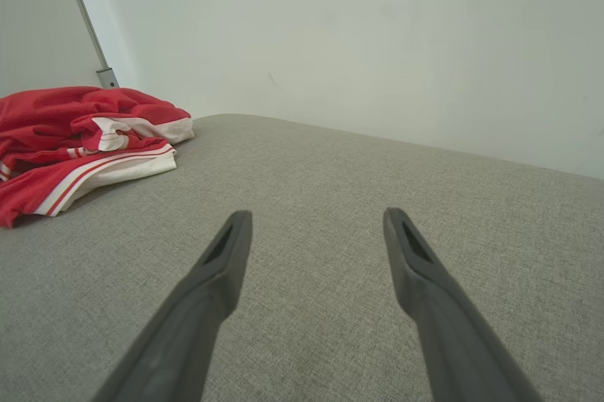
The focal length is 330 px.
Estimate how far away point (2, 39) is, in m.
0.744
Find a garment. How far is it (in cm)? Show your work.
Pixel: (62, 145)
Edge pixels: (35, 90), (78, 199)
Size in the image = √((78 − 35)² + (199 − 90)²) = 117 px
Actual size ≈ 11.9 cm
Distance = focal length × actual size ÷ size in the image = 330 × 11.9 ÷ 117 = 33.6 cm
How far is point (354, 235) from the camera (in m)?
0.236
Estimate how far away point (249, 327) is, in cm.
18.4
